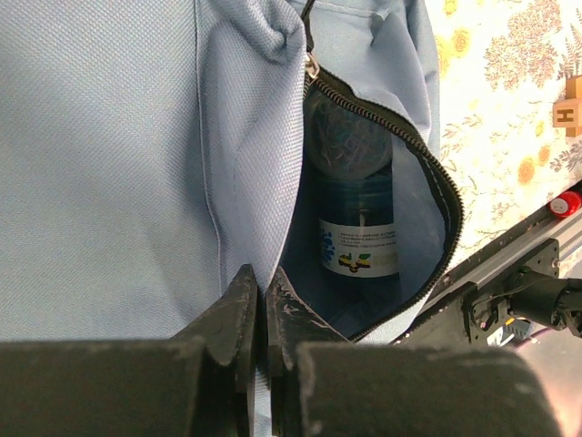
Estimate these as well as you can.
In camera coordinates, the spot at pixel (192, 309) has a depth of 29cm.
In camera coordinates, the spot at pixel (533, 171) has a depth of 53cm.
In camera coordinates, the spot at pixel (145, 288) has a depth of 27cm.
